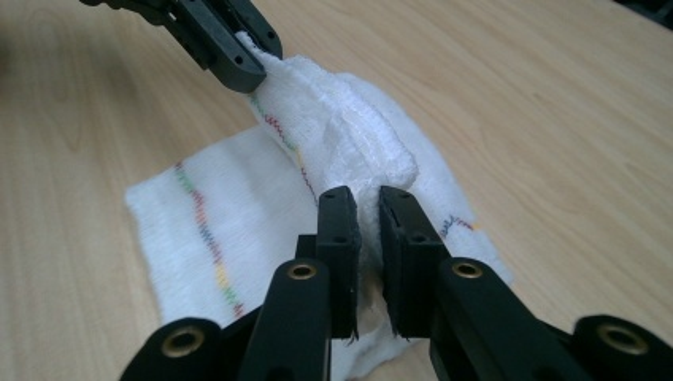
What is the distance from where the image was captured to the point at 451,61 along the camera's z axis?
0.893 ft

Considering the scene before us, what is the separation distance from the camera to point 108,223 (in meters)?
0.18

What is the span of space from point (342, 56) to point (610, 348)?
0.25 meters

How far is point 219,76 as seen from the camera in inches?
5.75

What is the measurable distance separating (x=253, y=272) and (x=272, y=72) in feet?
0.30

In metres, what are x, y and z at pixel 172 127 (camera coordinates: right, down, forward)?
(-0.104, -0.040, 0.218)

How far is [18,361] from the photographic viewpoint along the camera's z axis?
0.14m

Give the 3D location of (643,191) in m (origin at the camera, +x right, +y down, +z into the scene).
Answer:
(0.188, 0.001, 0.209)

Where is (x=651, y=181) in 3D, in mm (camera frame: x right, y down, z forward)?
(197, -5, 213)

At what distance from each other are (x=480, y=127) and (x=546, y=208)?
0.221ft

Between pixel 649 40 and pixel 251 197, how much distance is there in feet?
1.22

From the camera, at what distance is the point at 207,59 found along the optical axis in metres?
0.14

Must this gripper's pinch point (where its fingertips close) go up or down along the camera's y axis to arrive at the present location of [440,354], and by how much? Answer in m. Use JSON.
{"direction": "down", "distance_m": 0.028}

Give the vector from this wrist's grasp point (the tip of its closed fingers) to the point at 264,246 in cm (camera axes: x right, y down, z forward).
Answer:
(-4.5, 2.2, 6.2)

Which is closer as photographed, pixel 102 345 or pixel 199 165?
pixel 102 345

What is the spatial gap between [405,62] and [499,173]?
115 mm

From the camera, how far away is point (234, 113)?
0.748ft

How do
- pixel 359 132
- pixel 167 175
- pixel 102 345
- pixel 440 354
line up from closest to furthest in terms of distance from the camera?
pixel 440 354
pixel 359 132
pixel 102 345
pixel 167 175

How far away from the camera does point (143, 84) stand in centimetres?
23.9

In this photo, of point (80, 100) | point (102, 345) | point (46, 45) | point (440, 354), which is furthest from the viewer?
point (46, 45)

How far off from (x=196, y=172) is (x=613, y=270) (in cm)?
23.3

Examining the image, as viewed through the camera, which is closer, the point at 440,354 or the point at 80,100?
the point at 440,354

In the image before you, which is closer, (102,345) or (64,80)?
(102,345)

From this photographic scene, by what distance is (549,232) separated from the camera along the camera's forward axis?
0.19 meters

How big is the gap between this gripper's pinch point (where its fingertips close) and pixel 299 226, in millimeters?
74

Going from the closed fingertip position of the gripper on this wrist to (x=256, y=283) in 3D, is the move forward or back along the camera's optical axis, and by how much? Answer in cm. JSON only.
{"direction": "forward", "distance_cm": 5.1}

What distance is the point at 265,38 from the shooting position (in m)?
0.15
